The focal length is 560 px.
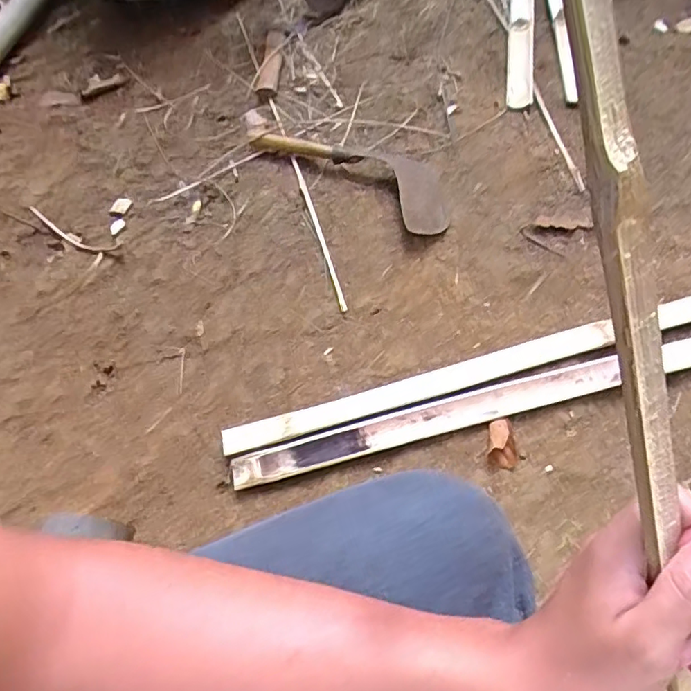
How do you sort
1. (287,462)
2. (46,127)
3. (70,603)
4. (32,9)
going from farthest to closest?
(32,9), (46,127), (287,462), (70,603)

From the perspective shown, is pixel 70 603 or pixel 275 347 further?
pixel 275 347

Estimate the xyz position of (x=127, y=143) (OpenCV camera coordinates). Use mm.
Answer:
(-392, -362, 997)

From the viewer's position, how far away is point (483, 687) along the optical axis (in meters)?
0.271

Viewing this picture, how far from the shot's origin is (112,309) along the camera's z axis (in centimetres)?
80.0

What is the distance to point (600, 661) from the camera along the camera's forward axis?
254 millimetres

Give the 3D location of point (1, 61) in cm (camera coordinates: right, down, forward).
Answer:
(-72.7, -59.8, 117.2)

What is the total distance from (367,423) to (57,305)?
19.18 inches

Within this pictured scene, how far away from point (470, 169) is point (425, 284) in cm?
24.4

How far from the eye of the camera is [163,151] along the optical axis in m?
0.975

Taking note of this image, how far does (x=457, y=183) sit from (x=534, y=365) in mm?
346

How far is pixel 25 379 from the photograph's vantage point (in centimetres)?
73.9

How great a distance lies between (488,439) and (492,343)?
0.135 metres

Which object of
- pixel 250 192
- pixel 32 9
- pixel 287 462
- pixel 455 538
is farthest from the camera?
pixel 32 9

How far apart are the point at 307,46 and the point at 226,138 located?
1.009ft

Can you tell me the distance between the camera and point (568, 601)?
0.276m

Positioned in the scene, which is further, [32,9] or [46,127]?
[32,9]

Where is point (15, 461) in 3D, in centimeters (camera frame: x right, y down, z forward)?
(-40.1, 14.1, 67.4)

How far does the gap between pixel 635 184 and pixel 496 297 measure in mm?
574

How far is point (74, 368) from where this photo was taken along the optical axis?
2.462ft

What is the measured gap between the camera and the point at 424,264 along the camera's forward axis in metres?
0.801

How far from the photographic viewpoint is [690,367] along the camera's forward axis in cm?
67.8

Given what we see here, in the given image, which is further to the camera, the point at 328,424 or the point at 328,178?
the point at 328,178
